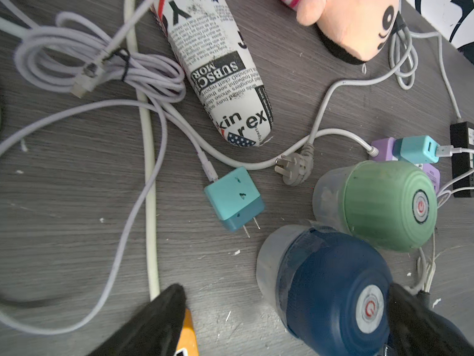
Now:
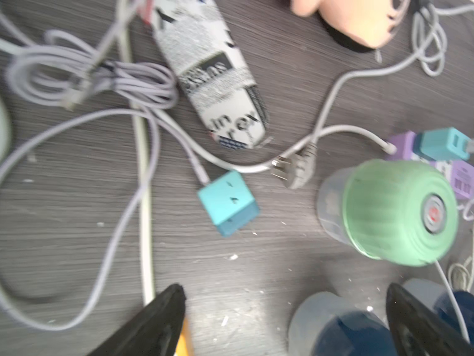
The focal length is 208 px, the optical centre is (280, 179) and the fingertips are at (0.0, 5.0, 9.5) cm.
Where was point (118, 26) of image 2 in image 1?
[137, 15]
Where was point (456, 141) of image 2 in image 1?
[429, 147]
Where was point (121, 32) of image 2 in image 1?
[134, 21]
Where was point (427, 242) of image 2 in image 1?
[416, 231]
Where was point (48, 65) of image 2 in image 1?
[53, 49]
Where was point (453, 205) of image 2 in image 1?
[434, 200]
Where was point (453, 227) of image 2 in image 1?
[433, 218]
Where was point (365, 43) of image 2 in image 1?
[359, 56]
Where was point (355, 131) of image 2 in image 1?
[345, 134]
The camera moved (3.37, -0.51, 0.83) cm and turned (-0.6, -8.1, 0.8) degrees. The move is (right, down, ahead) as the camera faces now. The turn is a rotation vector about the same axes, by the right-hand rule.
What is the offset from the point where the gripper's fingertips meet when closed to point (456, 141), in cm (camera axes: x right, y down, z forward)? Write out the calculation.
In image 1: (429, 147)
Lens distortion: small
With the camera's turn undone = (429, 147) rotated by (0.6, 8.1, -0.8) degrees = (479, 138)
Shift in x = 479 - 456 = 23 px
Pixels from centre = 479 - 280 = 199 px
Depth = (focal length × move right - pixels from centre × move ahead) / shift = (208 × 3.37 - 199 × 0.83) / 23 = (700.96 - 165.17) / 23 = 535.79 / 23 = 23.3 cm
Right of the camera ≈ 19.6 cm
Down from the camera ≈ -3.9 cm
From the fingertips = (right, down, depth) - fingertips = (19.6, -3.9, 23.3) - (0.0, 5.0, 9.5) = (19.6, -8.9, 13.8) cm
Between the fingers? no
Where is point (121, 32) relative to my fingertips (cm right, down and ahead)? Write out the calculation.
In image 1: (134, 21)
Lens distortion: small
With the camera's turn undone = (134, 21) rotated by (0.6, 8.1, -0.8) degrees = (171, 33)
Shift in x = 171 - 121 = 50 px
Pixels from centre = 171 - 280 = -109 px
Depth = (focal length × move right - pixels from centre × move ahead) / shift = (208 × 3.37 - (-109) × 0.83) / 50 = (700.96 - (-90.47)) / 50 = 791.43 / 50 = 15.8 cm
Right of the camera ≈ -12.1 cm
Down from the camera ≈ -10.5 cm
From the fingertips = (right, down, depth) - fingertips = (-12.1, -10.5, 15.8) - (0.0, 5.0, 9.5) = (-12.1, -15.5, 6.3) cm
Between the fingers? no
